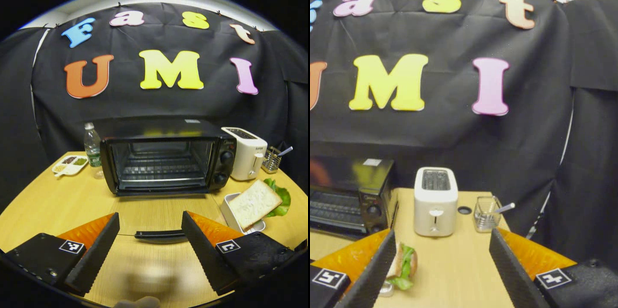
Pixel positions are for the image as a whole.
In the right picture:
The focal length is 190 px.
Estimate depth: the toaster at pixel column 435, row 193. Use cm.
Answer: 48 cm
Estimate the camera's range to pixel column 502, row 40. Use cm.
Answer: 72 cm
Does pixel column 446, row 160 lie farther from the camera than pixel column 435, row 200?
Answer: yes
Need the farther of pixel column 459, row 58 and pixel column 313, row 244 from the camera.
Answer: pixel column 459, row 58
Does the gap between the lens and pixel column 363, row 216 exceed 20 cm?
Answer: yes
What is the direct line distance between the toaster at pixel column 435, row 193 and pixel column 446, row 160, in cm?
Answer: 37 cm
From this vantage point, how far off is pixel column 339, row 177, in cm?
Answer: 41 cm
